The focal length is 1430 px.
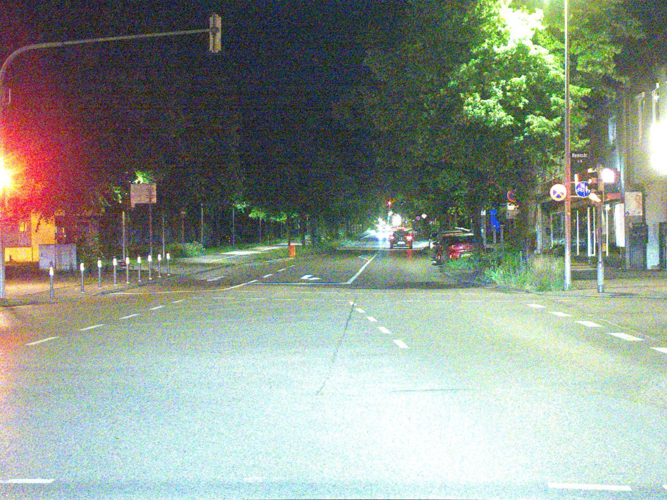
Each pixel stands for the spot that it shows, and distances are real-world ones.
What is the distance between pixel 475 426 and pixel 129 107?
48.3 meters

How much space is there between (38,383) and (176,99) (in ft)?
157

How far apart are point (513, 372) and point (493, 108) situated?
2349 centimetres

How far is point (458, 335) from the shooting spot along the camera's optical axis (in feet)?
71.0

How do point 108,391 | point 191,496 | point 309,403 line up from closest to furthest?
point 191,496 < point 309,403 < point 108,391

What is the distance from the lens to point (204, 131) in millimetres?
68114

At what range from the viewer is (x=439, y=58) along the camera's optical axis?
41.2 m

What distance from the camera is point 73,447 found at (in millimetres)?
10046

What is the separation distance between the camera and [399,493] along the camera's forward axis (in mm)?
8265

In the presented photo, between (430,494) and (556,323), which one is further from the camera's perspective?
(556,323)

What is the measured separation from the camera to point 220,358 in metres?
16.9

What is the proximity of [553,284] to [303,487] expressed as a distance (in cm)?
2874

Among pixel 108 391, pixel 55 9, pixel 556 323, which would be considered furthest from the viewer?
pixel 55 9

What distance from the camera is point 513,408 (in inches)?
488

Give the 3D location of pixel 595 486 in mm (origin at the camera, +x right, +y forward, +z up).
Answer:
(1596, 8668, -1432)

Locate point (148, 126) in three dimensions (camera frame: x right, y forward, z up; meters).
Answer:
(-8.05, 62.35, 5.36)

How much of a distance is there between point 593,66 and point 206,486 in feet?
108

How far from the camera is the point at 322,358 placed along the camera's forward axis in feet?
56.1

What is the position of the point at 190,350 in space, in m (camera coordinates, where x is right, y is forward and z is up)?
(-1.80, 18.10, -1.26)

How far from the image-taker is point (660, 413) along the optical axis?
12.1 metres

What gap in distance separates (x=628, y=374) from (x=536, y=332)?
6.93 meters

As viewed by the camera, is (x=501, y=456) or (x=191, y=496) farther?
(x=501, y=456)

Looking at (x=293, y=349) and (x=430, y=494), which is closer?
(x=430, y=494)
